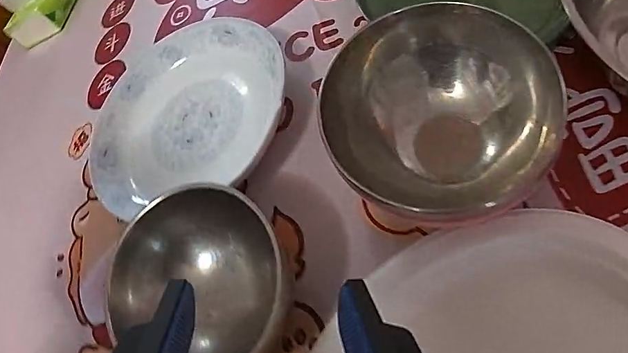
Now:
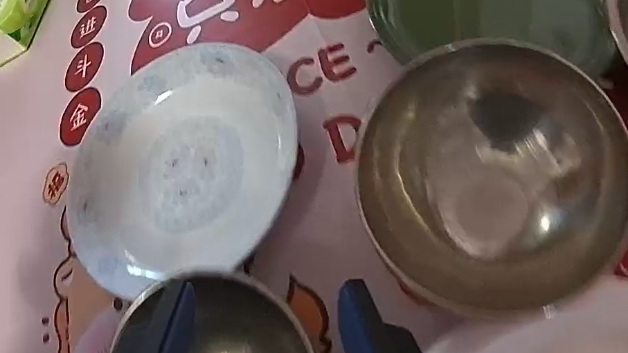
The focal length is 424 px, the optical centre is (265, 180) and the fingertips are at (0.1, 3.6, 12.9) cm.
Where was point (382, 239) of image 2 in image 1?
[344, 162]
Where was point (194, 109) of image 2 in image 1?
[204, 73]
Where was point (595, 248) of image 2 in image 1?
[530, 168]
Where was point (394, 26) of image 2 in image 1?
[373, 2]
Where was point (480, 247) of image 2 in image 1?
[430, 170]
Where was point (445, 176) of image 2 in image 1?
[400, 114]
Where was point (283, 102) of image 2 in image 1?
[277, 64]
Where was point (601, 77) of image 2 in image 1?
[557, 41]
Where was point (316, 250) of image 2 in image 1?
[296, 182]
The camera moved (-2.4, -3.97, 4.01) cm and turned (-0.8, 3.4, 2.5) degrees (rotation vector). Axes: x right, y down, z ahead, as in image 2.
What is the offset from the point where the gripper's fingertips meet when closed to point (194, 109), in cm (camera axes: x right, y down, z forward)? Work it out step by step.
Match in image 1: (204, 73)
Lens distortion: small
Without the rotation = (204, 73) rotated by (0.8, -3.4, -2.5) degrees = (173, 69)
Shift in y = 69 - 109 = -40 px
Pixels from centre = 69 - 180 = -111 px
Depth = (focal length · move down - pixels from centre · move ahead) / shift = (424 · (-3.97) - (-111) · 4.01) / (-40) = (-1683.28 - (-445.11)) / (-40) = -1238.17 / (-40) = 31.0 cm
Right of the camera ≈ -5.3 cm
Down from the camera ≈ -5.3 cm
From the fingertips = (right, down, depth) - fingertips = (-5.3, -5.3, 31.0) - (0.1, 3.6, 12.9) = (-5.4, -8.9, 18.1) cm
If I closed now, would that point be between the fingertips? no
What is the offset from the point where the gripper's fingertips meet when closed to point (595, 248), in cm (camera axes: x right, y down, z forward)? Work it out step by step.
Match in image 1: (530, 168)
Lens distortion: too large to triangulate
Depth ≈ 12.2 cm
Right of the camera ≈ 12.4 cm
Down from the camera ≈ 2.6 cm
From the fingertips = (right, down, depth) - fingertips = (12.4, 2.6, 12.2) - (0.1, 3.6, 12.9) = (12.3, -1.0, -0.7) cm
If I closed now, would that point be between the fingertips? no
